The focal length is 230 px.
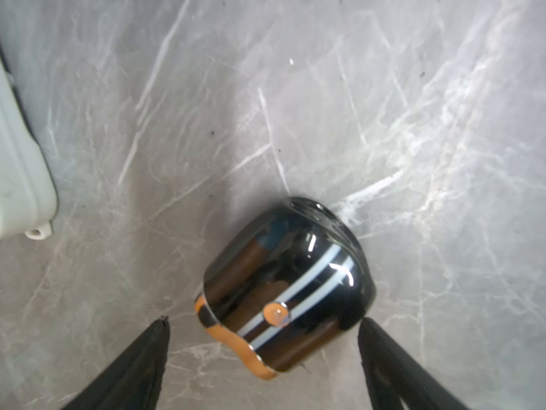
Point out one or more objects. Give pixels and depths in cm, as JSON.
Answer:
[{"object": "electric shaver", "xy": [284, 284], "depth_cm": 8.4}, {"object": "table", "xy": [440, 106], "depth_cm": 8.1}]

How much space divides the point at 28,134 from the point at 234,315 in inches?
5.63

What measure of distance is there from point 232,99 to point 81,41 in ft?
0.25

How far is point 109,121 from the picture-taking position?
110 mm

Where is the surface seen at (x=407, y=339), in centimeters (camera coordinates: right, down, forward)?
(6.5, 6.1, 11.4)

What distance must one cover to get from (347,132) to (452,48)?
39 mm

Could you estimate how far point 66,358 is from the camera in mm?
194

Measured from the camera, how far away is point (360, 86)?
3.31 inches

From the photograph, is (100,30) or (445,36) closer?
(445,36)

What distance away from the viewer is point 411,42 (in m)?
0.08

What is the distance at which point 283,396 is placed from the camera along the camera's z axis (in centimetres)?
14.7

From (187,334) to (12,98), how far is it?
156 mm

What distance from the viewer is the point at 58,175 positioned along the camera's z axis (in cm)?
12.8

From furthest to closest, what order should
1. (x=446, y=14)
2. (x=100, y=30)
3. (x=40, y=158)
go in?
1. (x=40, y=158)
2. (x=100, y=30)
3. (x=446, y=14)

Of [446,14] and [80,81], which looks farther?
[80,81]

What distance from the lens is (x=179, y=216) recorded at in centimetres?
11.9

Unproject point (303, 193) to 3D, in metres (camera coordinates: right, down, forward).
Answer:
(0.013, -0.005, 0.102)

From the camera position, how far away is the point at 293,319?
3.35 inches
